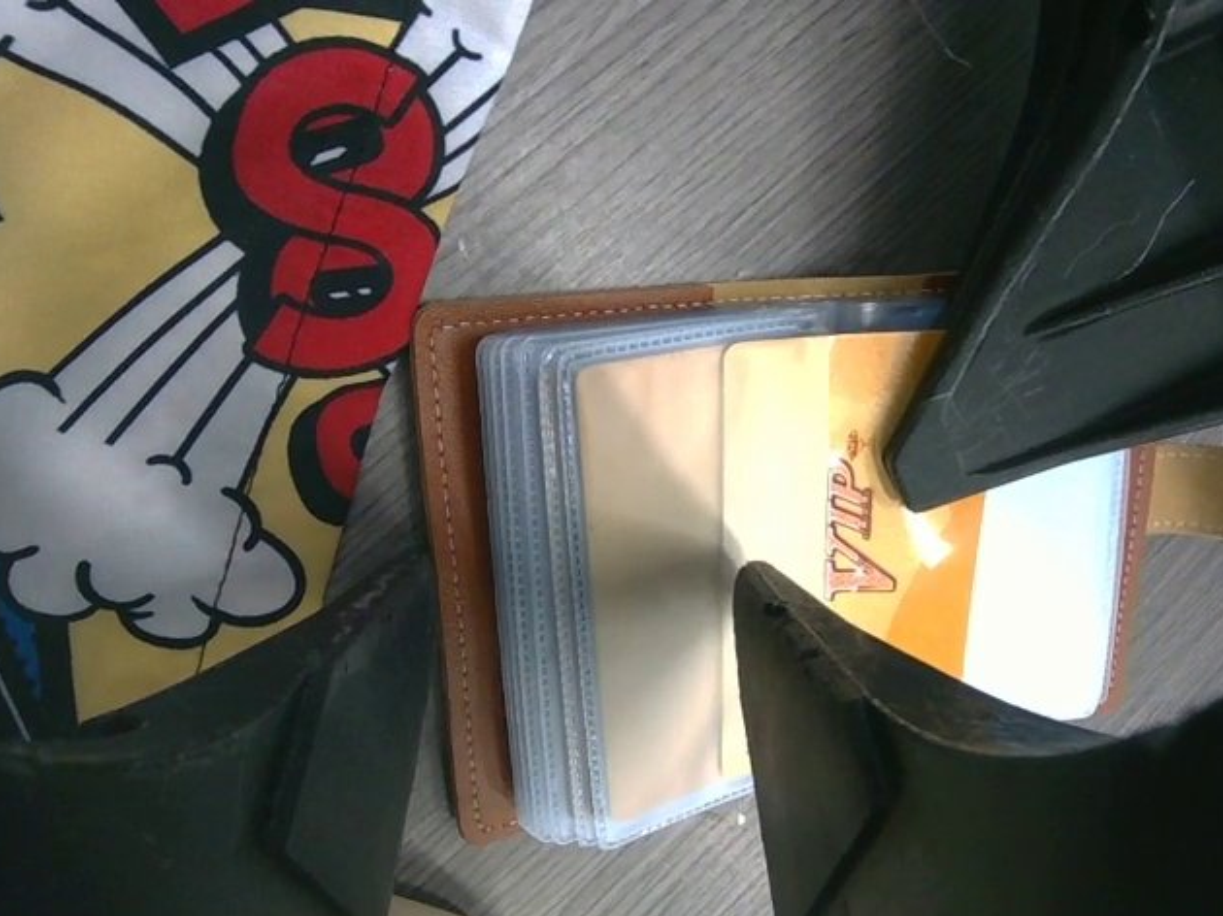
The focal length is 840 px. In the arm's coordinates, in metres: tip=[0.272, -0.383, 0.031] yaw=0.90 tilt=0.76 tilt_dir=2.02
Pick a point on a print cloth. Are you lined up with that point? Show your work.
Print cloth: pixel (162, 292)
Going straight down, the gripper lands at: (581, 571)
Gap right in the picture ≈ -0.063 m
Gap up in the picture ≈ 0.049 m
Picture right, in the arm's axes = (cos(yaw), sin(yaw)) = (cos(0.90), sin(0.90)) = (0.622, 0.783)
Picture up, in the arm's axes = (-sin(yaw), cos(yaw)) = (-0.783, 0.622)
Move = gap right × picture right + gap up × picture up = -0.063 × (0.622, 0.783) + 0.049 × (-0.783, 0.622) = (-0.078, -0.019) m
Goal = tip + move = (0.272, -0.383) + (-0.078, -0.019) = (0.194, -0.402) m
Length of the move = √((-0.078)² + (-0.019)²) = 0.080 m
Lined up (within 0.02 m)? 0.080 ≥ 0.02, so no
